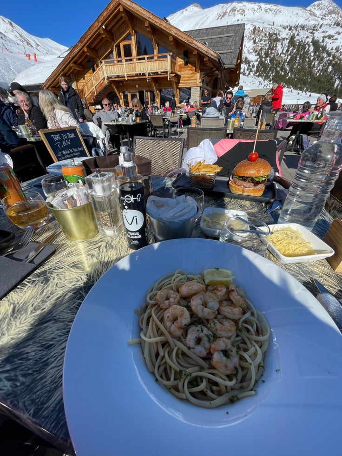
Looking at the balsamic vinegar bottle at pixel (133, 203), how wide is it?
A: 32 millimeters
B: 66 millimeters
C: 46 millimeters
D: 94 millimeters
C
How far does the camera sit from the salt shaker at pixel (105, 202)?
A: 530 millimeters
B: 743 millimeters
A
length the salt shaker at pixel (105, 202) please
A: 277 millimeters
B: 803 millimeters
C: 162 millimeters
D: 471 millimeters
C
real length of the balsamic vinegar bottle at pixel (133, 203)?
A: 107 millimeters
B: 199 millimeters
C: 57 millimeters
B
